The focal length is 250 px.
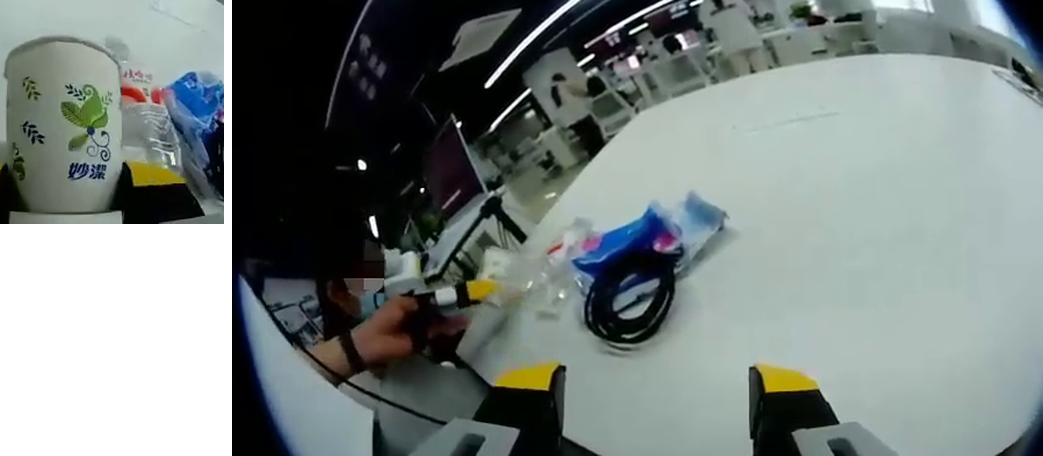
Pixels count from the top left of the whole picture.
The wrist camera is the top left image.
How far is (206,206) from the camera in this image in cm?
25.2

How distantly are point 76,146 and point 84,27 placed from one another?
0.285 m

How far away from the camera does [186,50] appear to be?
19.15 inches

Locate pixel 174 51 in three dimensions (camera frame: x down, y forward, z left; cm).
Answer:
(-11.0, 45.3, -12.3)

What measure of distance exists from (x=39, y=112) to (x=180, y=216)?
0.071 meters

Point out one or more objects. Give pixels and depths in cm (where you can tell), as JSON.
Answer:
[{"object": "blue packet", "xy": [196, 104], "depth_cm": 30.3}, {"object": "cup", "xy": [63, 124], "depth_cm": 10.1}, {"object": "clear bottle", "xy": [146, 124]}]

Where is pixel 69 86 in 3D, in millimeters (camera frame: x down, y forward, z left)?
(-11, 105, 19)

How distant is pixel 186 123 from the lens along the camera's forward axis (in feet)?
0.840

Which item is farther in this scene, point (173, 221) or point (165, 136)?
point (165, 136)

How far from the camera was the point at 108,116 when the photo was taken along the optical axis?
114 mm

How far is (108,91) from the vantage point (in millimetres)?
117

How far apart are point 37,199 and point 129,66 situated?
0.556 ft

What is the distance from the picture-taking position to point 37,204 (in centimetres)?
9.5

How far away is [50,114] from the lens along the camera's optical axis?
0.102 metres

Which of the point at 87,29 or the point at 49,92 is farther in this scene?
the point at 87,29

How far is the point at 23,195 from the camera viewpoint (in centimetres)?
9.8

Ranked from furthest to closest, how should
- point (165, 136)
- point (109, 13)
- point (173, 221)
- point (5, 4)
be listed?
1. point (109, 13)
2. point (5, 4)
3. point (165, 136)
4. point (173, 221)

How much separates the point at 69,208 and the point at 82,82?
5.5 cm
